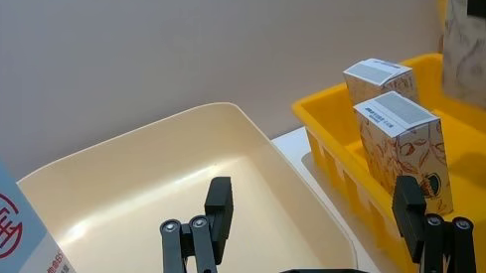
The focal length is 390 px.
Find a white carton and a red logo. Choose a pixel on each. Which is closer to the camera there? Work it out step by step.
White carton: at (402, 134), depth ≈ 24.5 cm
Red logo: at (1, 228), depth ≈ 20.0 cm
Depths: 20.0 < 24.5
Answer: red logo
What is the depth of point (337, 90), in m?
0.422
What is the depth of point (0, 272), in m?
0.189
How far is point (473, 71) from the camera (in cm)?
28.1
